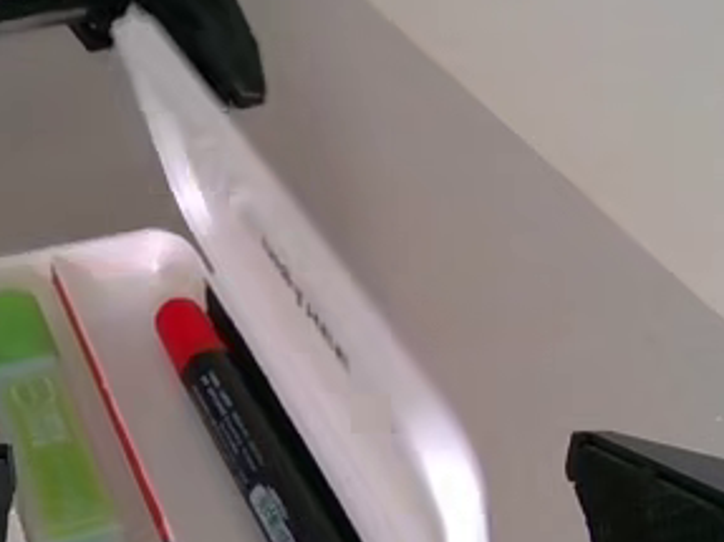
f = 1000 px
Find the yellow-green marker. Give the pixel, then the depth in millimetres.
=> (41, 419), 281 millimeters
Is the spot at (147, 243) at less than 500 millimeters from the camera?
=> yes
